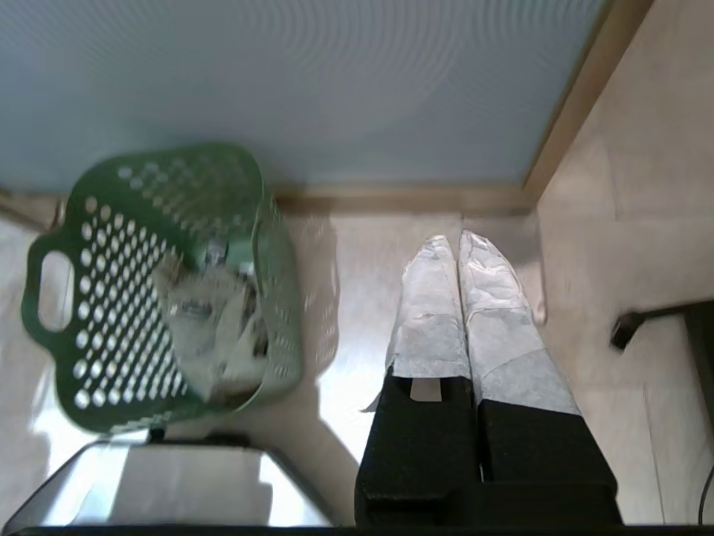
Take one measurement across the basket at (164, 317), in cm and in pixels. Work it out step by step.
Real size ~ 42.2 cm
Opposite edges: (131, 156), (185, 418)
Size in pixels = sqrt((185 - 131)**2 + (418 - 156)**2) = 268 px
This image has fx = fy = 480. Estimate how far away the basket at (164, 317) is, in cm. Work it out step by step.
Distance = focal length * real size / size in pixels = 480 * 42.2 / 268 = 75.6 cm
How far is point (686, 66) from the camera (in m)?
1.089
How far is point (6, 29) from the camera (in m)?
0.473
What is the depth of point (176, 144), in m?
0.697
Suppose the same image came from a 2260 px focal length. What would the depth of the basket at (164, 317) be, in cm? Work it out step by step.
Distance = focal length * real size / size in pixels = 2260 * 42.2 / 268 = 355.9 cm
